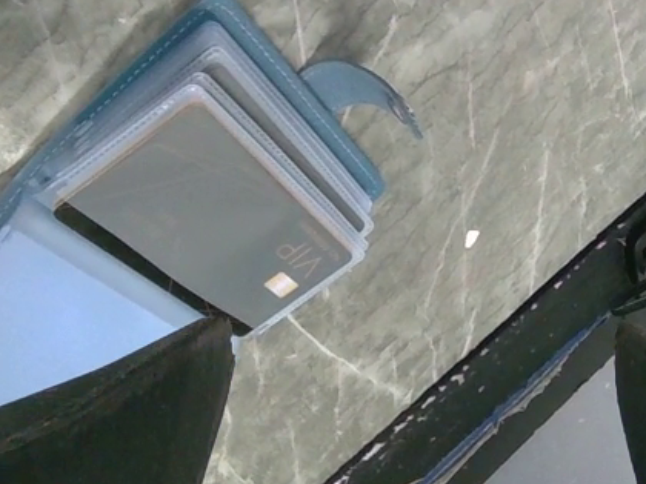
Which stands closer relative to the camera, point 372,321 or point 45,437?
point 45,437

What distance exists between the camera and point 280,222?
0.231m

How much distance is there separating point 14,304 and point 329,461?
0.196 meters

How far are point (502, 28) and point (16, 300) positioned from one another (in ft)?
0.669

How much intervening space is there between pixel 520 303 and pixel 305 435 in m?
0.141

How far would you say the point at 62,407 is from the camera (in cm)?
10.0

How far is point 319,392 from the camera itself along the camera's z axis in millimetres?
319

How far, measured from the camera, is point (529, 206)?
0.335 meters

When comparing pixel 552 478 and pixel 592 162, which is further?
pixel 552 478

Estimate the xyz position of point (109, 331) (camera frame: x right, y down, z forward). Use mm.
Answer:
(-66, 29, 227)

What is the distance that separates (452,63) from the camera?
26.9 cm

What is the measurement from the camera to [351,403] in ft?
1.101

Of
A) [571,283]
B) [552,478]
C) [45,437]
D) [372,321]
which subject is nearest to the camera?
[45,437]

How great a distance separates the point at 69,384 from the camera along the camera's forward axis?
0.109 metres

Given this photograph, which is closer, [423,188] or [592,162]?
[423,188]

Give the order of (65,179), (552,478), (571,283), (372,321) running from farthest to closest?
(552,478) → (571,283) → (372,321) → (65,179)

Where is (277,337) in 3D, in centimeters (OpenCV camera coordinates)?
(-1.8, 4.1, 29.1)

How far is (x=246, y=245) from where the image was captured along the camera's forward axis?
233mm

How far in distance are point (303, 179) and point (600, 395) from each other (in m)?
0.359

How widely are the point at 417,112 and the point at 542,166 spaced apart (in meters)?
0.092

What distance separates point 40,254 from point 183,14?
8.2cm

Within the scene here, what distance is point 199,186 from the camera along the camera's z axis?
0.213 meters

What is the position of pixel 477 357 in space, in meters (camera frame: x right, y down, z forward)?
(0.089, 0.067, 0.373)
